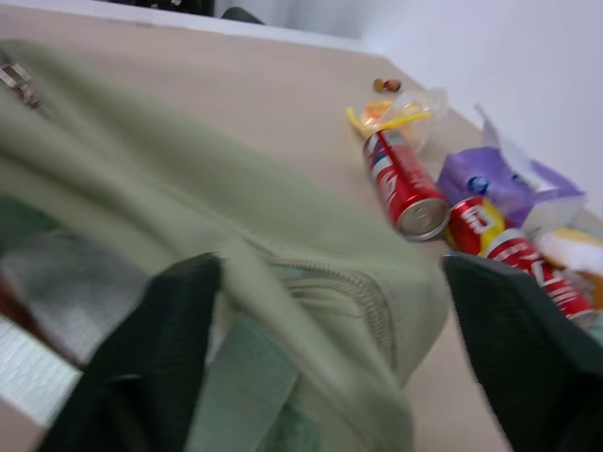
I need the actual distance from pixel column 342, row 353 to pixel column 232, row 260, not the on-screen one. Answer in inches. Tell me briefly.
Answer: 1.4 in or so.
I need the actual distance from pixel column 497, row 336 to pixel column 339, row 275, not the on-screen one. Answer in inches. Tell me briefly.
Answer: 1.8 in or so.
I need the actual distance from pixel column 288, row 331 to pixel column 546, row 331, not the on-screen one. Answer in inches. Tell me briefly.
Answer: 2.1 in or so.
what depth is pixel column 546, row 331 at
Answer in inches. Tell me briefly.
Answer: It's roughly 2.5 in from the lens.
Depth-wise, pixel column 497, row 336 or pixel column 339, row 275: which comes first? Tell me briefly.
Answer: It's pixel column 497, row 336.
